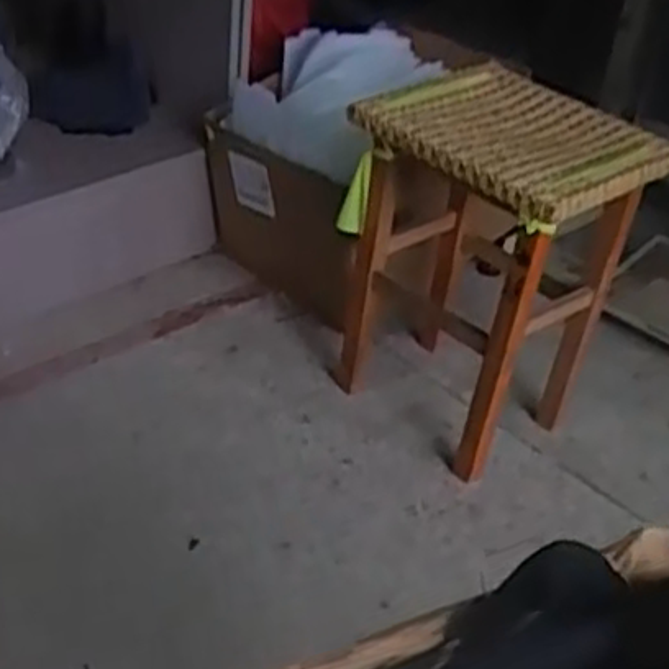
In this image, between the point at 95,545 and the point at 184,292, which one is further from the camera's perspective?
the point at 184,292

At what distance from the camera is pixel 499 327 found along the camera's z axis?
4.566 feet

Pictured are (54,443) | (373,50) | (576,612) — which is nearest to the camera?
(576,612)

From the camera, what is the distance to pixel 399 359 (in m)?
1.818

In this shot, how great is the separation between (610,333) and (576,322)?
1.349 feet

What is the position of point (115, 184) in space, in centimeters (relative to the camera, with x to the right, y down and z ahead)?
(-37.3, -25.5, 177.3)

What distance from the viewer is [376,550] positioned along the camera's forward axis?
1433 mm

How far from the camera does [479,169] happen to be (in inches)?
51.21

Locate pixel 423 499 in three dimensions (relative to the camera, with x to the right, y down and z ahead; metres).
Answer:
(0.128, 0.238, 1.510)

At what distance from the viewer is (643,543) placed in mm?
610

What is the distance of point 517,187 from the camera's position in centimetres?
127.2

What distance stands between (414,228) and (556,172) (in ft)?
1.202

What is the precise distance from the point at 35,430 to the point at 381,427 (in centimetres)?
52.2

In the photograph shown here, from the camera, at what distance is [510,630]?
559 mm

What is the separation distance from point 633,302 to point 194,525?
94.9 centimetres

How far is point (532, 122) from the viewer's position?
4.750 ft

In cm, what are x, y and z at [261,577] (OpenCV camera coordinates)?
(-9.6, 32.2, 137.4)

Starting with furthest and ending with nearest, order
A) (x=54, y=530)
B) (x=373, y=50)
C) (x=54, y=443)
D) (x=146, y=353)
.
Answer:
(x=373, y=50) > (x=146, y=353) > (x=54, y=443) > (x=54, y=530)

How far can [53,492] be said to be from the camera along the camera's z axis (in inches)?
55.17

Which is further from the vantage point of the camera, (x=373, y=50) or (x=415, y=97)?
(x=373, y=50)

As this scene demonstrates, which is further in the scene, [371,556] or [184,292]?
[184,292]

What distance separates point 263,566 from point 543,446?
511 millimetres

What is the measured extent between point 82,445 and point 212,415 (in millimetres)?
205
